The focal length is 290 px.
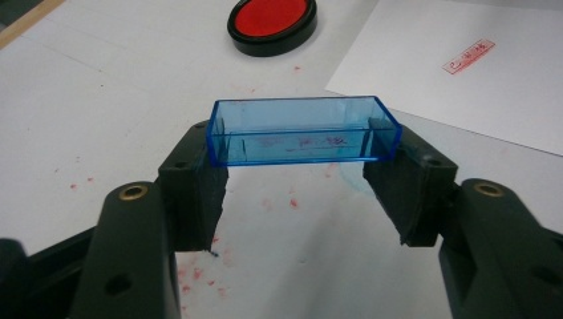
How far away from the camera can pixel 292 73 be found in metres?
0.199

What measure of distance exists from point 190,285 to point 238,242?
1.19 inches

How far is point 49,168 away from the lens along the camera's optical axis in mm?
200

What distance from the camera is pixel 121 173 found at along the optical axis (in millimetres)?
184

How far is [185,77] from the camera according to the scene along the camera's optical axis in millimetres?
219

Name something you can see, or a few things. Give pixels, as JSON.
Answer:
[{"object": "clear blue stamp cap", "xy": [304, 130]}]

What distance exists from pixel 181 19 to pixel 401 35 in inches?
7.49

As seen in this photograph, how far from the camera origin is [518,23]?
181 millimetres

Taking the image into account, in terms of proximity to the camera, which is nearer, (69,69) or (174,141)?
(174,141)

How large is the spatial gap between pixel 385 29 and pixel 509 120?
9.9 centimetres

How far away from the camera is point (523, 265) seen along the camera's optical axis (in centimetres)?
5.0

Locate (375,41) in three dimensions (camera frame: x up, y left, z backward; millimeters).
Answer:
(81, -64, -198)

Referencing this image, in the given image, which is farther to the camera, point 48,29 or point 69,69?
point 48,29

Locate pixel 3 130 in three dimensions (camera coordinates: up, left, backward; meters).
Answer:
(0.023, 0.225, -0.231)

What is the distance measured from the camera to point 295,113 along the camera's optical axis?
0.088 metres

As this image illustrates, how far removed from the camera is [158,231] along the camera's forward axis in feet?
0.201

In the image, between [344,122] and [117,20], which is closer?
[344,122]

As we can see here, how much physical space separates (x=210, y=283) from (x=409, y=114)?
5.49 inches
